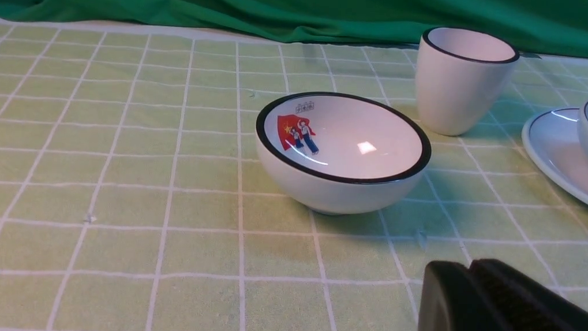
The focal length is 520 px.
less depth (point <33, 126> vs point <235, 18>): point <33, 126>
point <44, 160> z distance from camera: 14.6 in
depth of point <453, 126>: 18.0 in
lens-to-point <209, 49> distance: 22.1 in
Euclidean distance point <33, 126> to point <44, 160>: 1.9 in
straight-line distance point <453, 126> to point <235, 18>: 11.4 in
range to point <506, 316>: 3.8 in
